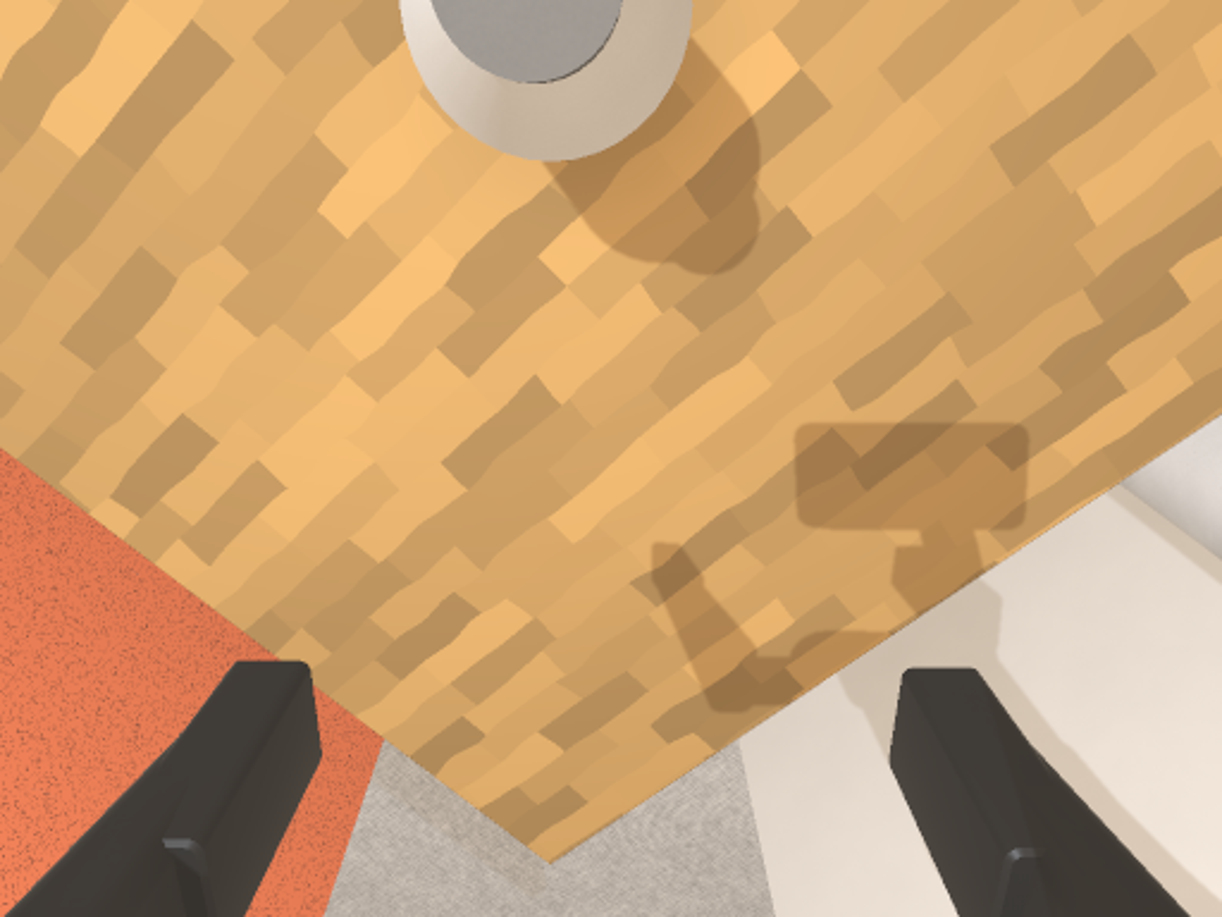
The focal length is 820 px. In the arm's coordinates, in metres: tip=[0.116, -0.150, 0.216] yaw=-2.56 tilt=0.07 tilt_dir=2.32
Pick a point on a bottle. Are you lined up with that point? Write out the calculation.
Bottle: at (540, 56)
Where the gripper would land: (604, 302)
Offset right in the picture ≈ -0.010 m
Offset up in the picture ≈ 0.075 m
Picture right, in the arm's axes = (cos(yaw), sin(yaw)) = (cos(-2.56), sin(-2.56)) = (-0.836, -0.549)
Picture up, in the arm's axes = (-sin(yaw), cos(yaw)) = (0.549, -0.836)
Move = offset right × picture right + offset up × picture up = -0.010 × (-0.836, -0.549) + 0.075 × (0.549, -0.836) = (0.050, -0.057) m
Goal = tip + move = (0.116, -0.150) + (0.050, -0.057) = (0.166, -0.207) m
Distance to move = √(0.050² + (-0.057)²) = 0.076 m
Lined up (within 0.02 m)? 0.076 ≥ 0.02, so no
